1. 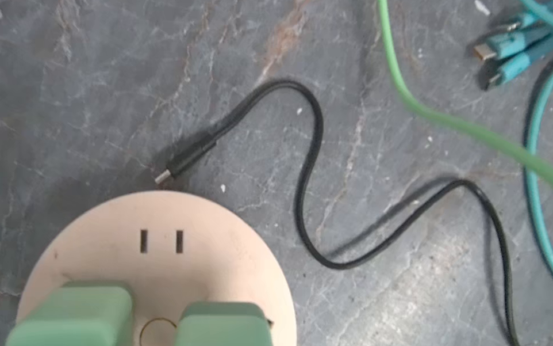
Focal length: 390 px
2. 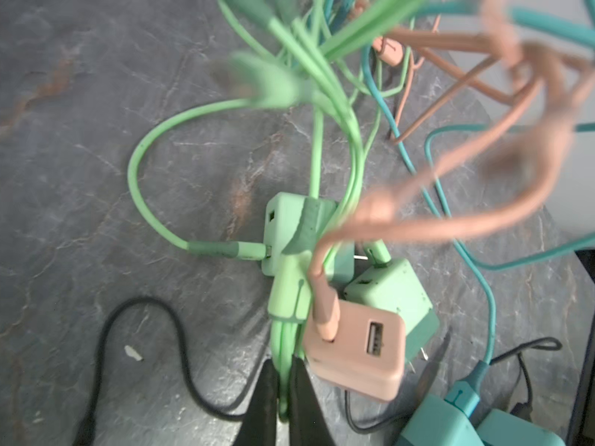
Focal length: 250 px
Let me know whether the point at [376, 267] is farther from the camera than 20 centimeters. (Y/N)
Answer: N.
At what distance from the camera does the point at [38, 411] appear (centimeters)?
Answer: 9.2 centimeters.
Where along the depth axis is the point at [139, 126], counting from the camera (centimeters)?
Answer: 12.4 centimeters.
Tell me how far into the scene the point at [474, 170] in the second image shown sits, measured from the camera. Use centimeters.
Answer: 23.9 centimeters.
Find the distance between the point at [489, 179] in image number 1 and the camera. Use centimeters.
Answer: 19.5 centimeters.
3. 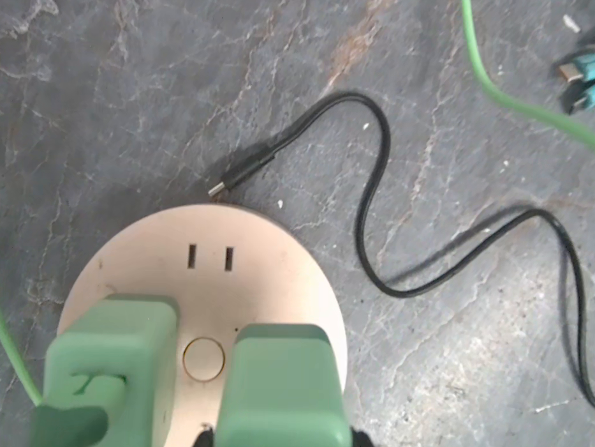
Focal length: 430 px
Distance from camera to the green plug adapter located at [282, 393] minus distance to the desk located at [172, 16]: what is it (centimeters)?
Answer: -8.8 centimeters.
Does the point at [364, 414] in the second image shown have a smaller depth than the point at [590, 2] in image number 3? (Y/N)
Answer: Y.
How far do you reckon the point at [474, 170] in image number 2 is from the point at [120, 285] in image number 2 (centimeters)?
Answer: 28.4 centimeters.
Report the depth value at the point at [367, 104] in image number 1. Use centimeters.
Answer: 18.4 centimeters.
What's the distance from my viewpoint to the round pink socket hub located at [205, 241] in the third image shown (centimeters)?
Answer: 14.7 centimeters.
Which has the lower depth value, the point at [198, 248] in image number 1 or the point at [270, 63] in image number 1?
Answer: The point at [198, 248] in image number 1.
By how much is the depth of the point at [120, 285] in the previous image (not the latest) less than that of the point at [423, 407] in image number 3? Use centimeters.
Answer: 7.6 centimeters.
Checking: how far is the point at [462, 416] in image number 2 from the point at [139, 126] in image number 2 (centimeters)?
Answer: 24.0 centimeters.
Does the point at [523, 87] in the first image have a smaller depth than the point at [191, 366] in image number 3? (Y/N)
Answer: N.
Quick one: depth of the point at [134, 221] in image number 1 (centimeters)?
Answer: 13.1 centimeters.
